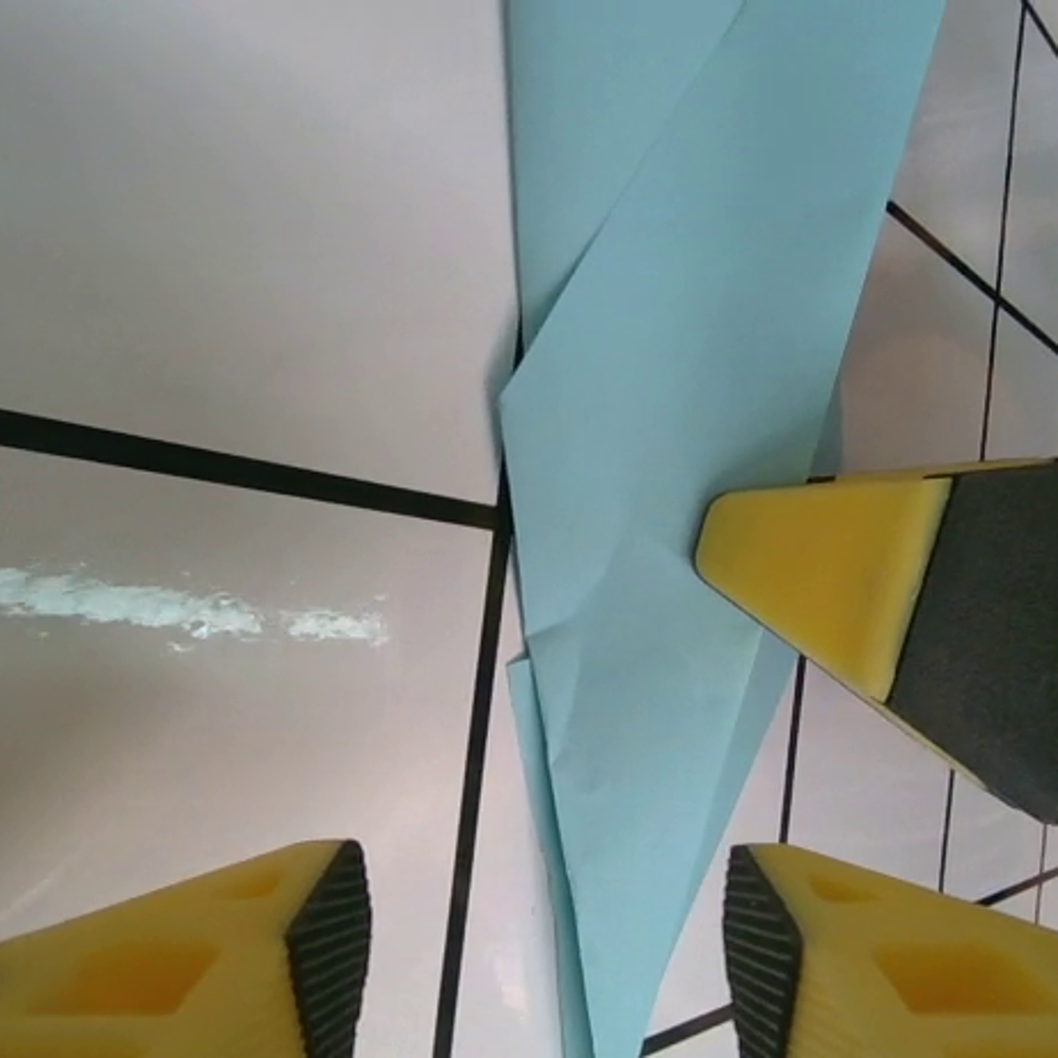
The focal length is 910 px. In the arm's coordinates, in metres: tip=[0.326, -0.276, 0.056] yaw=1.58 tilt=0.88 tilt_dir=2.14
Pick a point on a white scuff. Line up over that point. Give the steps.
White scuff: pixel (21, 594)
Spot straight below the gripper: (308, 790)
Error right in the image ≈ -0.036 m
Error up in the image ≈ 0.029 m
Image right, in the arm's axes = (cos(yaw), sin(yaw)) = (cos(1.58), sin(1.58)) = (-0.009, 1.000)
Image up, in the arm's axes = (-sin(yaw), cos(yaw)) = (-1.000, -0.009)
Move = error right · image right + error up · image up = -0.036 · (-0.009, 1.000) + 0.029 · (-1.000, -0.009) = (-0.029, -0.036) m
New position = tip + move = (0.326, -0.276) + (-0.029, -0.036) = (0.297, -0.312) m
Length of the move = √((-0.029)² + (-0.036)²) = 0.046 m
Lined up before moving (within 0.02 m)? 0.046 ≥ 0.02, so no
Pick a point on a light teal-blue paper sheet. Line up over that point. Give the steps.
Light teal-blue paper sheet: pixel (708, 147)
Spot straight below the gripper: (308, 790)
Error right in the image ≈ 0.081 m
Error up in the image ≈ 0.108 m
Image right, in the arm's axes = (cos(yaw), sin(yaw)) = (cos(1.58), sin(1.58)) = (-0.009, 1.000)
Image up, in the arm's axes = (-sin(yaw), cos(yaw)) = (-1.000, -0.009)
Move = error right · image right + error up · image up = 0.081 · (-0.009, 1.000) + 0.108 · (-1.000, -0.009) = (-0.109, 0.080) m
New position = tip + move = (0.326, -0.276) + (-0.109, 0.080) = (0.217, -0.196) m
Length of the move = √((-0.109)² + 0.080²) = 0.135 m
Lined up before moving (within 0.02 m)? 0.135 ≥ 0.02, so no
